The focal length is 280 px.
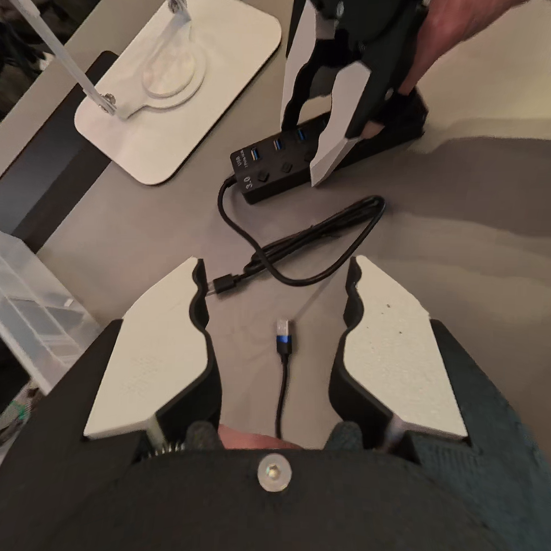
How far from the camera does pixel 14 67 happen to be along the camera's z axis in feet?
4.979

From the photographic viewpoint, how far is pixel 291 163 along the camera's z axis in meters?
0.247

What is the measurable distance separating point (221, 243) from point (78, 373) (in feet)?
0.677

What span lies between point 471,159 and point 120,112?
36.2 centimetres

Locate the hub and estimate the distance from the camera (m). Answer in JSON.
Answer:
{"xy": [267, 171], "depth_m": 0.249}

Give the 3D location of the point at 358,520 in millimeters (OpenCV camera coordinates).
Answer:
(13, 39, 42)

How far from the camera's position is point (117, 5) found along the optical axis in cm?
36.3

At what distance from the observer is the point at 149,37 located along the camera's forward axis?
0.333 metres

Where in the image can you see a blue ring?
(284,339)

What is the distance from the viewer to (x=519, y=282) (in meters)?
0.213

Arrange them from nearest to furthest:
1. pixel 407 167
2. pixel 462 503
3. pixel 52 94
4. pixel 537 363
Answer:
1. pixel 462 503
2. pixel 537 363
3. pixel 407 167
4. pixel 52 94

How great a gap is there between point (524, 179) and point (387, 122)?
0.131 meters

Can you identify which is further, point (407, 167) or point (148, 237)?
point (148, 237)

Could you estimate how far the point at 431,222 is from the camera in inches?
9.24

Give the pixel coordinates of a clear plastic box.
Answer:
(0, 290)

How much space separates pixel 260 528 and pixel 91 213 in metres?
0.349

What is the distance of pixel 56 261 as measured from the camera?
0.994 ft

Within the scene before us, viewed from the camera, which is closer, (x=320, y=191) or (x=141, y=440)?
(x=141, y=440)

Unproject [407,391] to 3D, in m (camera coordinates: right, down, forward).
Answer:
(0.032, 0.028, 0.066)

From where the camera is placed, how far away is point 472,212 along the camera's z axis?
0.230m
